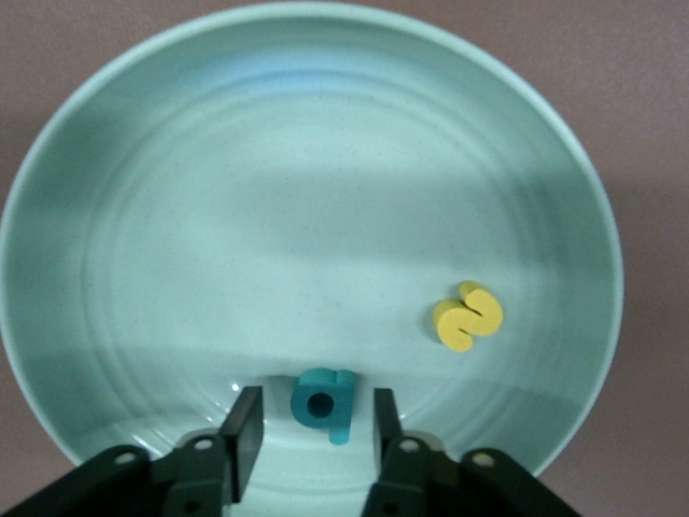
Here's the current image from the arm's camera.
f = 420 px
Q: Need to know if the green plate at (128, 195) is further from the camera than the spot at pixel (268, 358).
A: no
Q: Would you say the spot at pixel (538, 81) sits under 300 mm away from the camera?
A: yes
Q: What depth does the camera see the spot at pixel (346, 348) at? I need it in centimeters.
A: Maybe 16.0 cm.
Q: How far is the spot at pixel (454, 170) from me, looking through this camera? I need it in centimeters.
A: 13.7 cm, roughly.
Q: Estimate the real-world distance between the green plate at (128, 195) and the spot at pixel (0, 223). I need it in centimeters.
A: Roughly 3.4 cm.
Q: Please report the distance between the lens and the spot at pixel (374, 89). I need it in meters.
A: Looks like 0.125 m.
